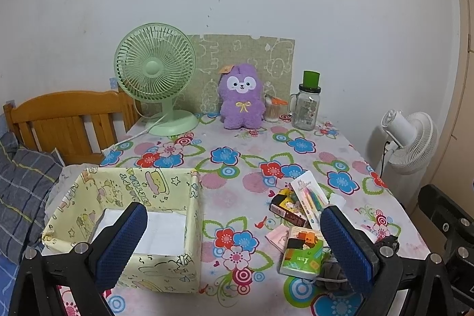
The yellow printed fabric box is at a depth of 6.7 in.
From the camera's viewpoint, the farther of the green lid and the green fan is the green lid.
